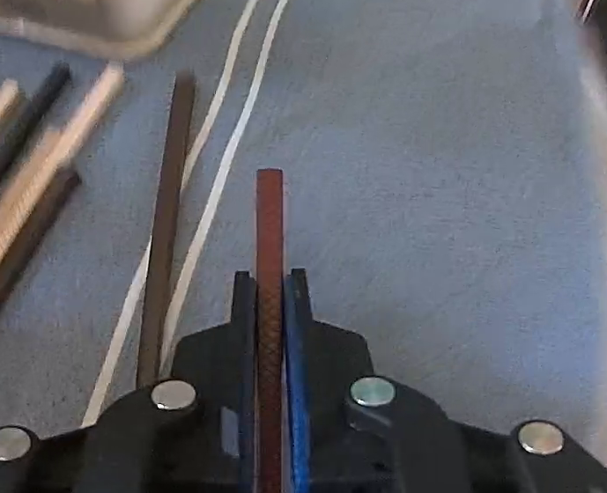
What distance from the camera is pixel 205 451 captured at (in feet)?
0.251

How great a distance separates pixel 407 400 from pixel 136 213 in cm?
11.7

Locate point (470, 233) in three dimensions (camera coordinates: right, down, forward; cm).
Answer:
(5.1, -0.3, 16.1)

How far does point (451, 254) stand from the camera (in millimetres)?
158

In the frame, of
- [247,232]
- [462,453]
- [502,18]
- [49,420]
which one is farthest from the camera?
[502,18]

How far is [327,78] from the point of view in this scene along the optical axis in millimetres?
187

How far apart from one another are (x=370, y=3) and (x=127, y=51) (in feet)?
0.326

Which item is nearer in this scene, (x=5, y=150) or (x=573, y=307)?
(x=573, y=307)

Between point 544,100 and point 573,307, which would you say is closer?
point 573,307

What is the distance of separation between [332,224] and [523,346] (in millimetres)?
68

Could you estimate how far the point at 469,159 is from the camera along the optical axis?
17.0cm

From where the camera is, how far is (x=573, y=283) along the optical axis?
152mm

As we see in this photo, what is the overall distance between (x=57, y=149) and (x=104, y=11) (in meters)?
0.057

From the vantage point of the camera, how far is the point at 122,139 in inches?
7.20

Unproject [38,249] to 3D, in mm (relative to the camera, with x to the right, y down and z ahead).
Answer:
(-86, 3, 163)

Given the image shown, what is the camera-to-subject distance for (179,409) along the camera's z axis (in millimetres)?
81

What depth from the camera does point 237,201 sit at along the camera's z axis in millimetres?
171

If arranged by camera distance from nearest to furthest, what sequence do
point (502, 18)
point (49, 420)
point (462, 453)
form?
point (462, 453)
point (49, 420)
point (502, 18)

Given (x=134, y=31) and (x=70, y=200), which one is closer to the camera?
(x=70, y=200)

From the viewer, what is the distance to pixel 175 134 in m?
0.183

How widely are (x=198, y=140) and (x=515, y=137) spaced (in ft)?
0.358

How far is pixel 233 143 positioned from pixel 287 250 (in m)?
0.044

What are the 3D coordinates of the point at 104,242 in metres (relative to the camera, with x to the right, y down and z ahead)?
(-0.063, 0.000, 0.165)
